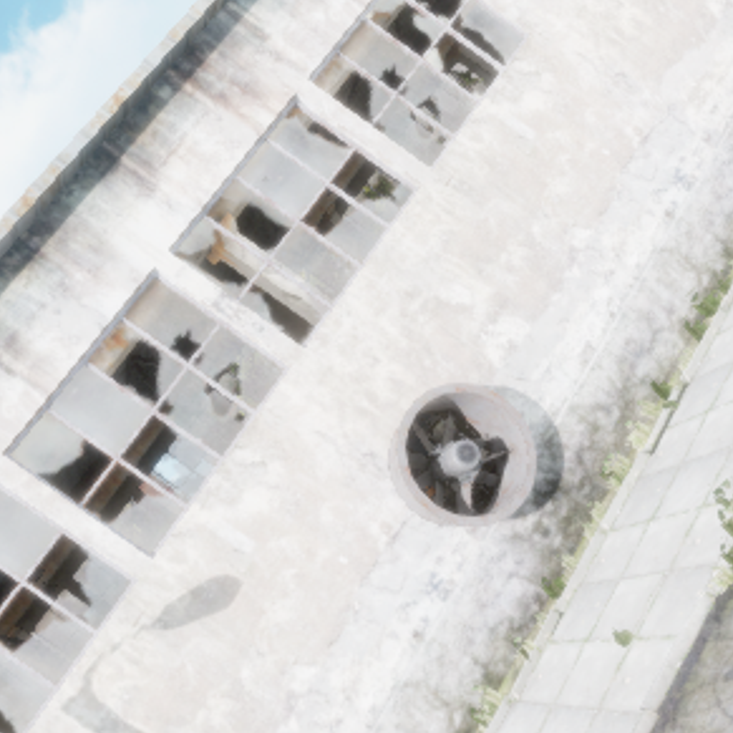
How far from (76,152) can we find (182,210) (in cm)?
179

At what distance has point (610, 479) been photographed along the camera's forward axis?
43.2ft

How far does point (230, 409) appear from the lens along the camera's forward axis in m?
38.6

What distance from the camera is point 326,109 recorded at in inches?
574

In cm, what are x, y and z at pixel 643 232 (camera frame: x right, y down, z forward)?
(476, -220, 1565)

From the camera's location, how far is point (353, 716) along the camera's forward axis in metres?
11.1

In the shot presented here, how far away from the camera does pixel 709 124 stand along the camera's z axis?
17.0m

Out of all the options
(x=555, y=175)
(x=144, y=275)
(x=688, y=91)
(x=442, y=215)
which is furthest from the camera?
(x=688, y=91)

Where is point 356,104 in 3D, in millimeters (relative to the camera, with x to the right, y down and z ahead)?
(-706, -10300, 35032)

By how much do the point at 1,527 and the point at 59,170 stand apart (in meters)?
14.2

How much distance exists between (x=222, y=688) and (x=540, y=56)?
41.1ft

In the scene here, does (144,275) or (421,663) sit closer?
(421,663)

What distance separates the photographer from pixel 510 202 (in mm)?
15033

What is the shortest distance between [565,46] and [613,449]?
7.64m

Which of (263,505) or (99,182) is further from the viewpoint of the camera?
(99,182)

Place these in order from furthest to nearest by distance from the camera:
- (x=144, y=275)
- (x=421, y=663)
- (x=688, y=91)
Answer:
(x=688, y=91)
(x=144, y=275)
(x=421, y=663)

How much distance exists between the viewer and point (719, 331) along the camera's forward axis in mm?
14438

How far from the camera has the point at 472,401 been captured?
514 inches

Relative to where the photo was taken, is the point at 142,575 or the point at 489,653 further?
the point at 489,653

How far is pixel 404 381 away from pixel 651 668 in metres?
5.76

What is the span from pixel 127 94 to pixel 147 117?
55cm

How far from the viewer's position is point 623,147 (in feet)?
53.1

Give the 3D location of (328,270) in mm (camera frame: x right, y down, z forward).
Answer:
(-2248, -4717, 43587)
